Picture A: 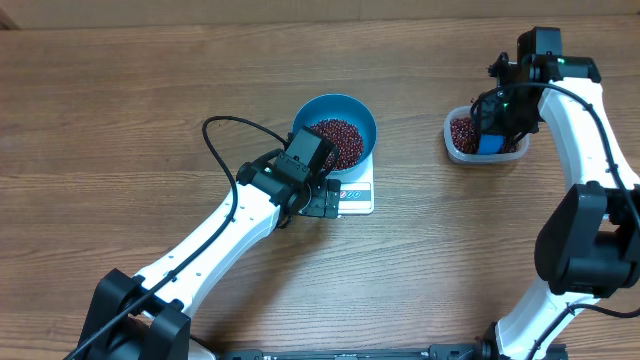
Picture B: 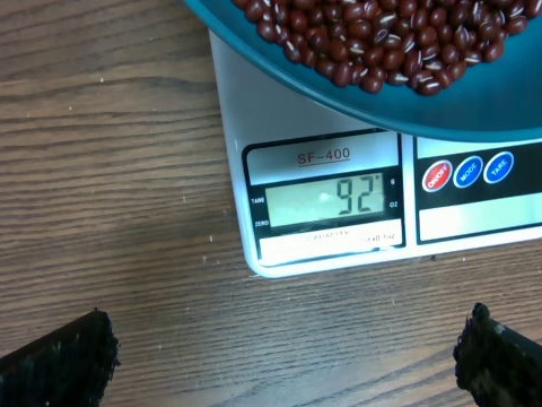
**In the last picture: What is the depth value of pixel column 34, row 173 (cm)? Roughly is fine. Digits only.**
18

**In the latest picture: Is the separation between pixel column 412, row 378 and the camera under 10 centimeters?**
No.

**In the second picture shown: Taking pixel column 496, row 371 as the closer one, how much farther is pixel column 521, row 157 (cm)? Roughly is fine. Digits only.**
8

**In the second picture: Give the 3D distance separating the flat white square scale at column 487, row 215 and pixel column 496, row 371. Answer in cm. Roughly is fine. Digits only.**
10

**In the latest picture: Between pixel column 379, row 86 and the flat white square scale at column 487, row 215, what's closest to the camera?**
pixel column 379, row 86

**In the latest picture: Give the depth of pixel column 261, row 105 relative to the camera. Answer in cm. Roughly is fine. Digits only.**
15

